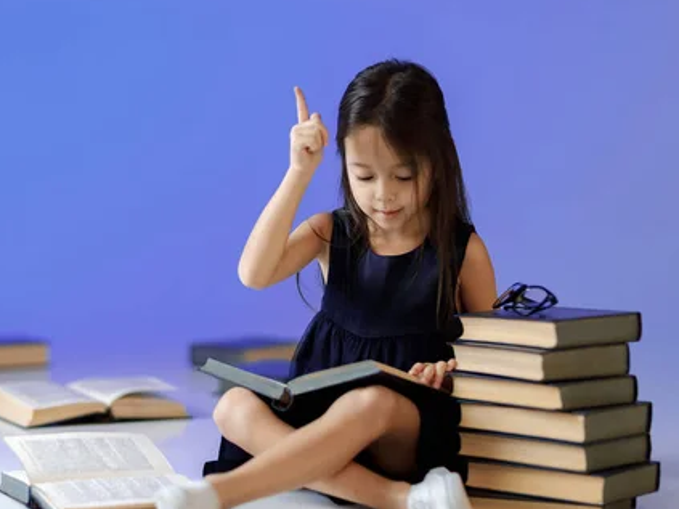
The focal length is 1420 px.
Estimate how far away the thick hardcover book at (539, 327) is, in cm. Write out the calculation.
Endpoints: (462, 327), (641, 327)
True size ~ 33.3 cm
Size in pixels = 641 - 462 = 179 px
Distance from the camera = focal length * true size / size in pixels = 1420 * 33.3 / 179 = 264.2 cm
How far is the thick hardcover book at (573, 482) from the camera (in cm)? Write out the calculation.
Endpoints: (466, 482), (659, 482)
True size ~ 35.6 cm
Size in pixels = 659 - 466 = 193 px
Distance from the camera = focal length * true size / size in pixels = 1420 * 35.6 / 193 = 261.9 cm
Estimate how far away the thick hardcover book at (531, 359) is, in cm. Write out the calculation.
Endpoints: (456, 362), (630, 363)
True size ~ 31.9 cm
Size in pixels = sqrt((630 - 456)**2 + (363 - 362)**2) = 174 px
Distance from the camera = focal length * true size / size in pixels = 1420 * 31.9 / 174 = 260.3 cm
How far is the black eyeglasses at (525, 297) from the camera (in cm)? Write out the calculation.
Endpoints: (498, 296), (558, 304)
True size ~ 11.6 cm
Size in pixels = sqrt((558 - 498)**2 + (304 - 296)**2) = 61 px
Distance from the camera = focal length * true size / size in pixels = 1420 * 11.6 / 61 = 270.0 cm
